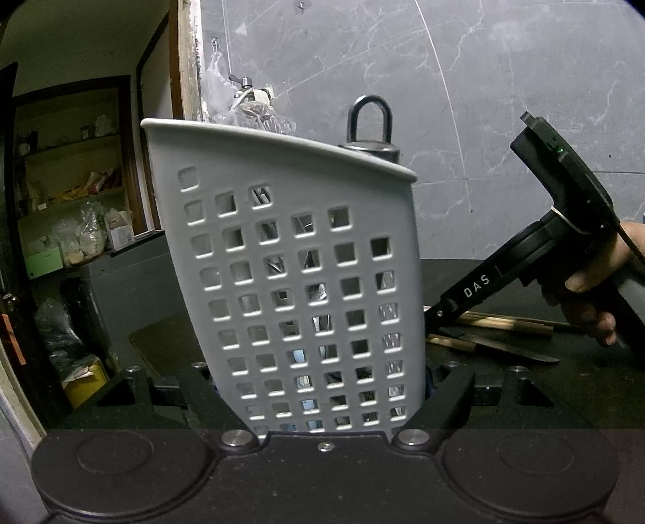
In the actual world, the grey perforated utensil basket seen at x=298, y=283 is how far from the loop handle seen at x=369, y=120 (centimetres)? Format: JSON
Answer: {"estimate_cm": 55.3}
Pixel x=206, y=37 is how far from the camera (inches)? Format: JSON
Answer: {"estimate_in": 26.0}
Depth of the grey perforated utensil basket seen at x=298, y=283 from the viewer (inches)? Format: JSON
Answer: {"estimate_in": 3.3}
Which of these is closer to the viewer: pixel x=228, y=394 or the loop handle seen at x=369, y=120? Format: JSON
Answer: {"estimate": "pixel x=228, y=394"}
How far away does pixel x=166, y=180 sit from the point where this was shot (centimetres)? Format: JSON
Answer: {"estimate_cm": 7.3}
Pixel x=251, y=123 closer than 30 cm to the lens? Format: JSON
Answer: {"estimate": false}
